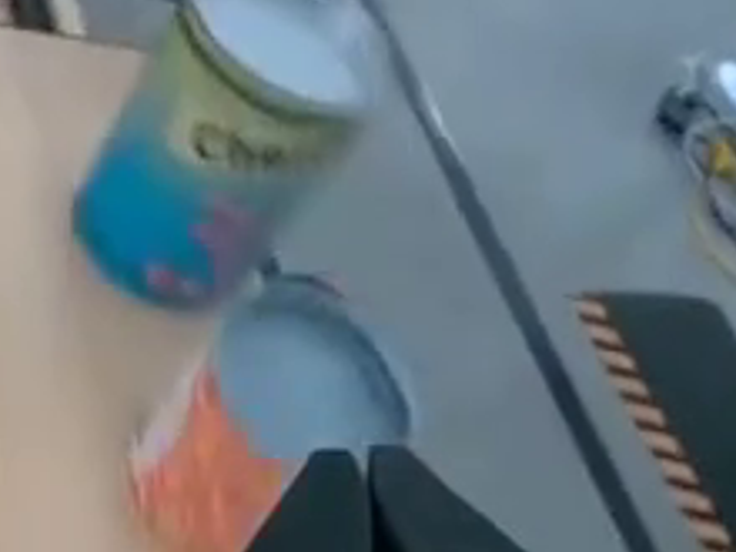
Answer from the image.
is pixel (5, 255) behind pixel (567, 369) depth-wise
Answer: no
is pixel (603, 443) behind pixel (553, 48) depth-wise
Answer: no
is pixel (1, 409) behind pixel (700, 51) depth-wise
Answer: no
Please report the distance between the lens and pixel (680, 25). Measure in m. A rough figure will do. Leave out the unit.
Answer: 3.5
Estimate the distance that separates pixel (1, 409) and pixel (603, 443). Measure in m. A rough figure will do. Leave out the unit.
Answer: 1.8
I want to know how far pixel (680, 25) is from pixel (567, 369). Measure in m. A rough figure will do. Leave out the unit.
Answer: 1.8
Can you estimate how far pixel (5, 255) is from pixel (700, 51) in m? A rough figure will do. Leave out the unit.
Answer: 3.4
